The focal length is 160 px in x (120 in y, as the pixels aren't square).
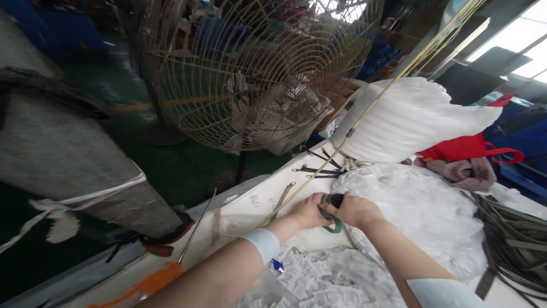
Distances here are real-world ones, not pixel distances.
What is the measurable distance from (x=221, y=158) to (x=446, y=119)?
4.255 feet

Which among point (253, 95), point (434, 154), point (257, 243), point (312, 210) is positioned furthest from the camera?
point (434, 154)

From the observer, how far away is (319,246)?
17.95 inches

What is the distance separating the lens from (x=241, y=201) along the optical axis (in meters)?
0.51

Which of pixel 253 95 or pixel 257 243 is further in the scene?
pixel 253 95

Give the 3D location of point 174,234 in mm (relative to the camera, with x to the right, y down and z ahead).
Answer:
(-228, 248, 402)

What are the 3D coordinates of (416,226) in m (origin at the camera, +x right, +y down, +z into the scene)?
(0.406, 0.274, 0.444)

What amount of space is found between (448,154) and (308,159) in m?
0.59

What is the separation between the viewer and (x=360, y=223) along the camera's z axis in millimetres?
309

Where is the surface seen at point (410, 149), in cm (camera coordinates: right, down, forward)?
(49.9, -1.9, 56.7)

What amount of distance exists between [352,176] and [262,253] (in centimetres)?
43.4

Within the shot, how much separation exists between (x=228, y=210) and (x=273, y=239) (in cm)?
20.6

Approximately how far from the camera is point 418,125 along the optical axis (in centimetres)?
46.8

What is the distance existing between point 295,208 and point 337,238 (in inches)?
8.01

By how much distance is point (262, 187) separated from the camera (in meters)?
0.56

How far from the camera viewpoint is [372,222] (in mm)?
291

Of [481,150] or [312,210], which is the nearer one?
[312,210]

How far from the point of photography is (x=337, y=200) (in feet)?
1.36

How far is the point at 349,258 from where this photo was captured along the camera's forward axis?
1.344 ft

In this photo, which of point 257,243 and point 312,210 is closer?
point 257,243

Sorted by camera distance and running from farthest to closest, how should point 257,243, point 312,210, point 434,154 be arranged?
point 434,154 → point 312,210 → point 257,243

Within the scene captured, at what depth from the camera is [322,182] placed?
2.103 feet

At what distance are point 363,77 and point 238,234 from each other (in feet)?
12.64
